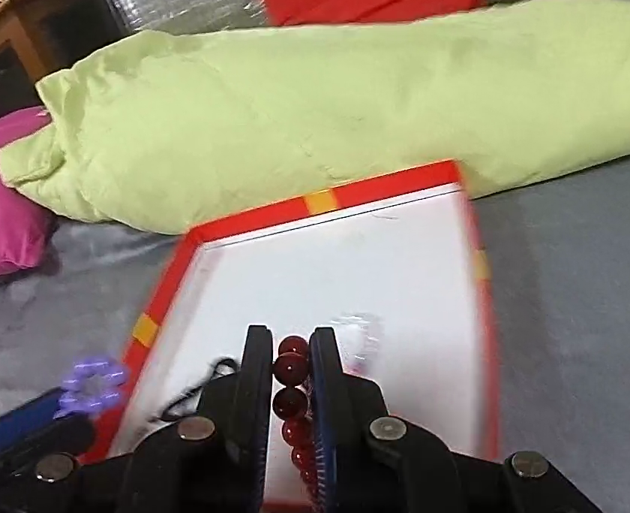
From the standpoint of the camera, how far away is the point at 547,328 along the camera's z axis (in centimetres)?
25.4

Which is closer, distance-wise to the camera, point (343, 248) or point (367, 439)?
point (367, 439)

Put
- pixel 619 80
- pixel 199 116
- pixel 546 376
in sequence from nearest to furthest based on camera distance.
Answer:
pixel 546 376 < pixel 619 80 < pixel 199 116

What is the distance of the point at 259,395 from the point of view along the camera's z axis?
93 mm

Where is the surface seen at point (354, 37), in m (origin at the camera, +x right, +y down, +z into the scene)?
(0.042, -0.215, 0.420)

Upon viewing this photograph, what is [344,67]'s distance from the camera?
1.271 feet

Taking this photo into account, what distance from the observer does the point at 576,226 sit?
30.4cm

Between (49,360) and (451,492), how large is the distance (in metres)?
0.478

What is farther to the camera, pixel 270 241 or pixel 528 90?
pixel 270 241

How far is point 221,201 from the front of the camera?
1.457 feet

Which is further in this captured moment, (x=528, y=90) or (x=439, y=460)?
(x=528, y=90)

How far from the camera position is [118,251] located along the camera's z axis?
22.53 inches

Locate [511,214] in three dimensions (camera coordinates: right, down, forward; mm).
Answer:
(156, -31, 342)

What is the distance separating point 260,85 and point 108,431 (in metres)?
0.324

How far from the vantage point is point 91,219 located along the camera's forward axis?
0.542 m

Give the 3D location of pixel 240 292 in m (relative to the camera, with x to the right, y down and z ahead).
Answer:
(-0.063, 0.031, 0.388)

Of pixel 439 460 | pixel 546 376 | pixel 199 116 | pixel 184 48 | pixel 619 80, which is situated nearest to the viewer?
pixel 439 460

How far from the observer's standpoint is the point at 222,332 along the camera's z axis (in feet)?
1.176

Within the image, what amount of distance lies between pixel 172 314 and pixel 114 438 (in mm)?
128

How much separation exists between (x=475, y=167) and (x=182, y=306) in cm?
28.1

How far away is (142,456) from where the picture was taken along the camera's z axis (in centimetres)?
7.1

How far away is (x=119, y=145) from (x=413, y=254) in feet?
1.050

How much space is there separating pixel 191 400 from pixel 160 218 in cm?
23.0
